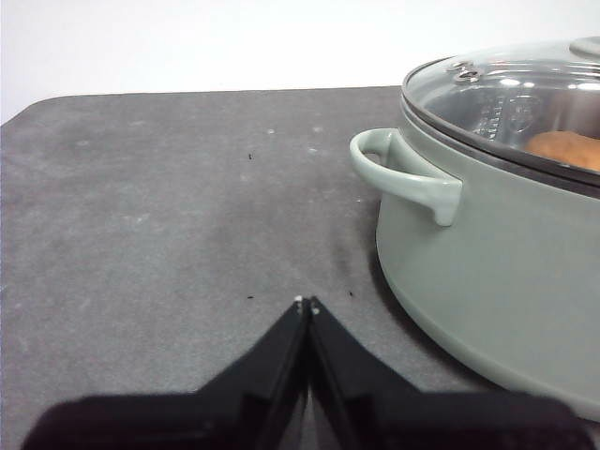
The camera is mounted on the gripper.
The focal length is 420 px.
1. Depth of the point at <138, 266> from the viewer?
roughly 0.335m
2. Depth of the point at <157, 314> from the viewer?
roughly 0.292m
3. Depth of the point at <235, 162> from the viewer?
roughly 0.495m
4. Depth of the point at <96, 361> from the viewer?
roughly 0.260m
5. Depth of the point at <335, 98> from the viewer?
roughly 0.693m
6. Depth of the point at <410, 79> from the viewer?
roughly 0.269m
